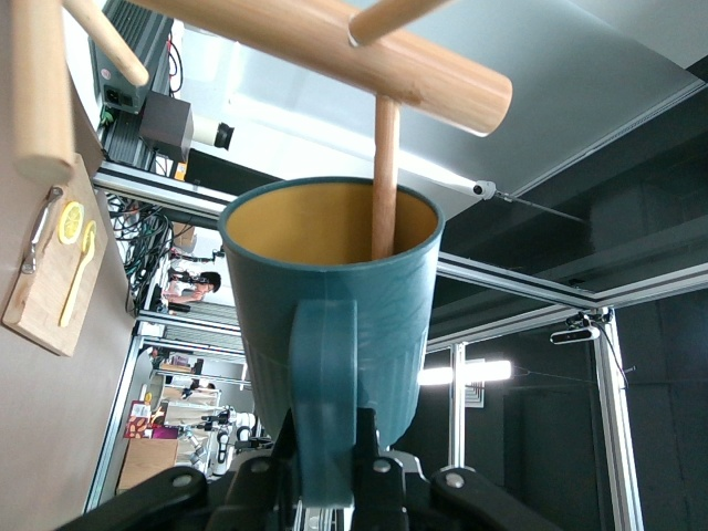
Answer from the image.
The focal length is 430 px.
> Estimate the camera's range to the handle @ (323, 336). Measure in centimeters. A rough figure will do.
11 cm
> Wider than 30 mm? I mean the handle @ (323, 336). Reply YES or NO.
NO
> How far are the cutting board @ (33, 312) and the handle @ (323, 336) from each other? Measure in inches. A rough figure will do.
23 in
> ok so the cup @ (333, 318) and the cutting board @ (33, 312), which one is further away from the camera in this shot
The cutting board
